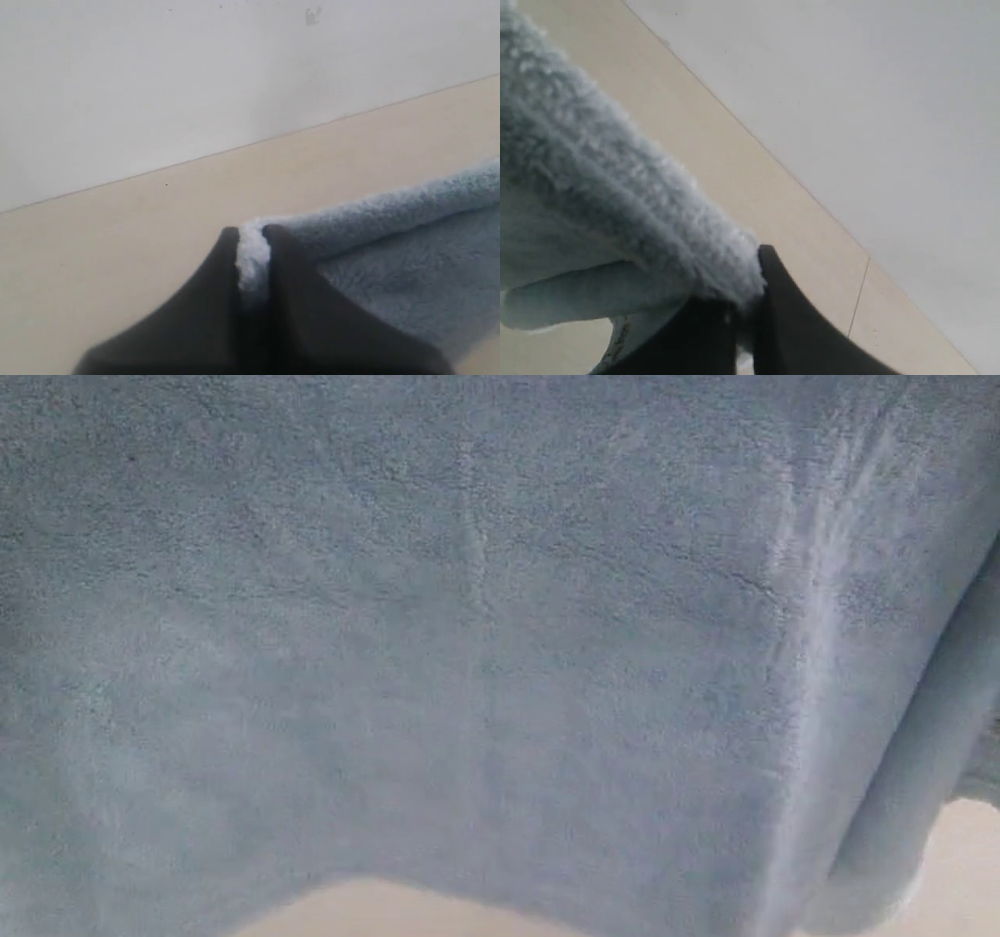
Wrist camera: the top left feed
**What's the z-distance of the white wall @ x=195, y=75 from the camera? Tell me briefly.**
0.642 m from the camera.

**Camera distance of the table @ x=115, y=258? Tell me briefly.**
Roughly 0.640 m from the viewpoint.

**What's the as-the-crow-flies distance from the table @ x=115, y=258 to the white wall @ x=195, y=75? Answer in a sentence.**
They're about 0.322 m apart.

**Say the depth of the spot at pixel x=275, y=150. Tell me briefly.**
0.764 m.

